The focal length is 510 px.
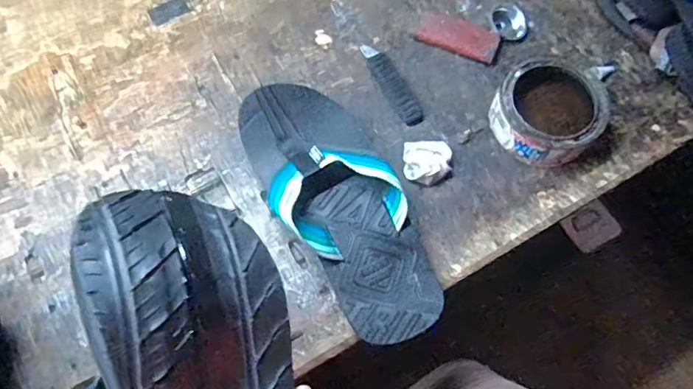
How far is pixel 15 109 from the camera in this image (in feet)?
1.785

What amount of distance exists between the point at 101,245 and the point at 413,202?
0.995ft

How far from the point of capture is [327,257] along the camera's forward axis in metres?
0.446

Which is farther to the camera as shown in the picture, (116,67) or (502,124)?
(116,67)

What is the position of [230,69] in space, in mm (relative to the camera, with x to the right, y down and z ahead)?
(-128, -137, 565)

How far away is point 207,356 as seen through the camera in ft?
0.944

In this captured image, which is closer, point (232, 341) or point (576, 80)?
point (232, 341)

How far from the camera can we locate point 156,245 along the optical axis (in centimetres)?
29.0

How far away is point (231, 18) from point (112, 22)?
0.137 m

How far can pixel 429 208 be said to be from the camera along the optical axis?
502 mm

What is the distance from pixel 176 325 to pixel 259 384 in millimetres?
63

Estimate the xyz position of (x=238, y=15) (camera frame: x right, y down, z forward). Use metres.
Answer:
(-0.125, -0.207, 0.594)

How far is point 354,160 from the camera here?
45.8 centimetres

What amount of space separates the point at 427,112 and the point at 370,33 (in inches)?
4.74

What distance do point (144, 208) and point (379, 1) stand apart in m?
0.412

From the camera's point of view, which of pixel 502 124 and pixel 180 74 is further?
pixel 180 74

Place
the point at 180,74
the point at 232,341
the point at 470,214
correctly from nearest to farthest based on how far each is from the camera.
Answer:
1. the point at 232,341
2. the point at 470,214
3. the point at 180,74

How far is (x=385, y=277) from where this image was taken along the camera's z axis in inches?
17.67

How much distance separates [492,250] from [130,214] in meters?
0.326

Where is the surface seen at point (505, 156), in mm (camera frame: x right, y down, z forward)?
(162, -39, 525)

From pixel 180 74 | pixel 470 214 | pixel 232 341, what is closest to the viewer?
pixel 232 341

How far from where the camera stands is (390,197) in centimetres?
46.4

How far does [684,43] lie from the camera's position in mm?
514
